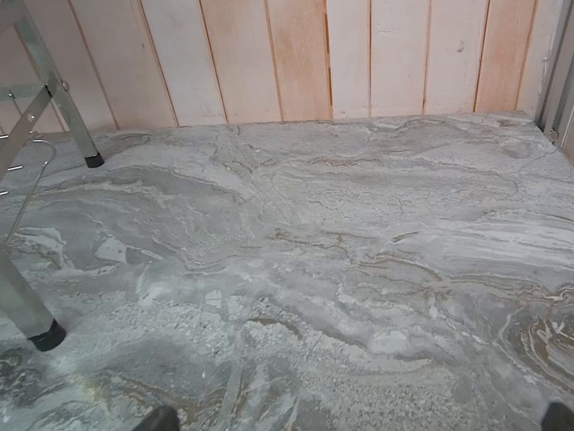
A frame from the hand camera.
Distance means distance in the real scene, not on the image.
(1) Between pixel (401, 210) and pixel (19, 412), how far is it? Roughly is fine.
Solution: ~28 cm
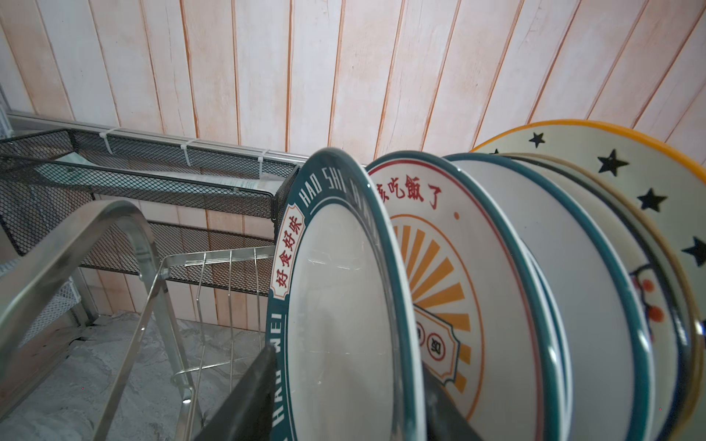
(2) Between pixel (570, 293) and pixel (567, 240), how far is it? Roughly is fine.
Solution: ~2 cm
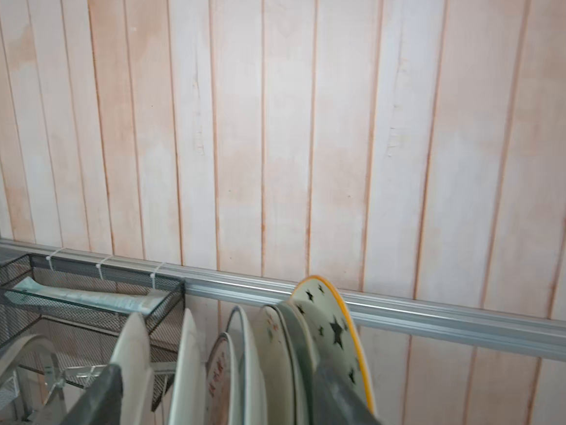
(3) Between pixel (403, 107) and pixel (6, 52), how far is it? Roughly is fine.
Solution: ~68 cm
